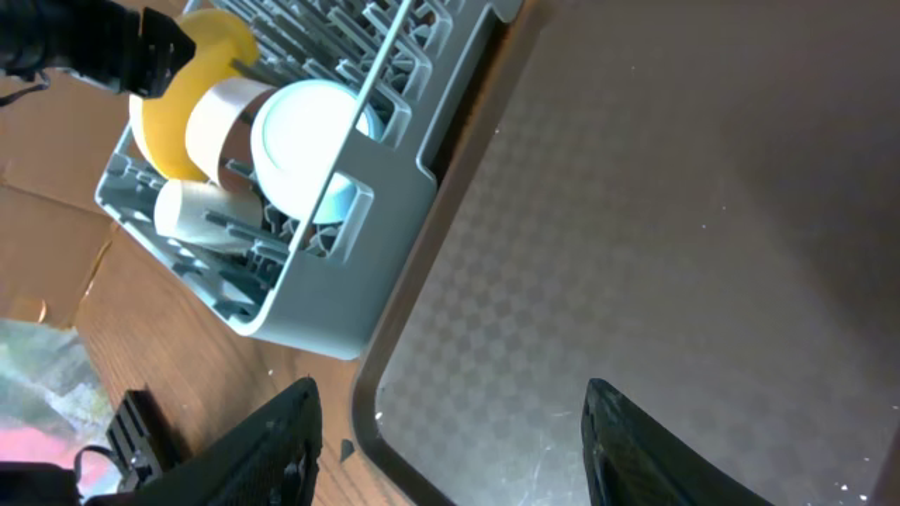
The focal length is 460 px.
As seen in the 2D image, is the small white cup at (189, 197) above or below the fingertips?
above

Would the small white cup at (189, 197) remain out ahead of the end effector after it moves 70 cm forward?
no

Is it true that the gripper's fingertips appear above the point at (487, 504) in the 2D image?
yes

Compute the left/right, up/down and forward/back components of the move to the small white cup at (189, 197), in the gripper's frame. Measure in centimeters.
25.3 cm left, 6.5 cm down, 35.1 cm forward

